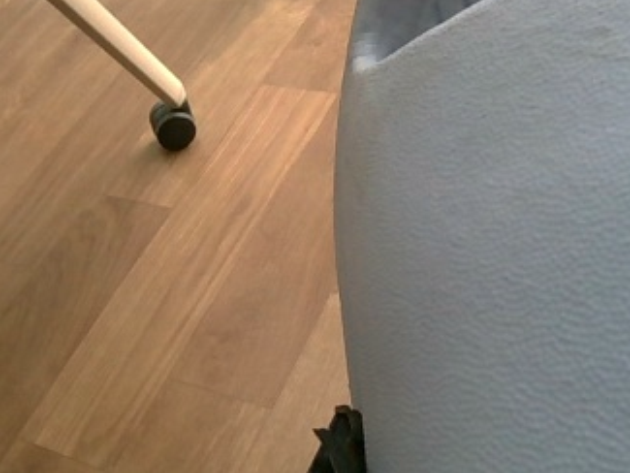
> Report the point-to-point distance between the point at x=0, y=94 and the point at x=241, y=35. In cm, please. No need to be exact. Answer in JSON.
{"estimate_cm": 37}
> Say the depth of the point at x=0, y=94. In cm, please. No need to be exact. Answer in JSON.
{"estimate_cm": 114}
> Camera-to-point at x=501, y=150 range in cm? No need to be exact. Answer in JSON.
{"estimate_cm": 7}
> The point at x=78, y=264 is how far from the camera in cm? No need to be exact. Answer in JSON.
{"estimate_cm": 84}
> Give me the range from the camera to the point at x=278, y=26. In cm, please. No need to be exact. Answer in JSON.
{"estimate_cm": 112}
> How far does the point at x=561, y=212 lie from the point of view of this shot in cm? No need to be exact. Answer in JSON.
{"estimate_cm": 7}
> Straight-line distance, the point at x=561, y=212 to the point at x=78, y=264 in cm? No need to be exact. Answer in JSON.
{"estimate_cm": 83}
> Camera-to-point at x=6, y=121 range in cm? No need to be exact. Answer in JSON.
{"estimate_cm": 108}
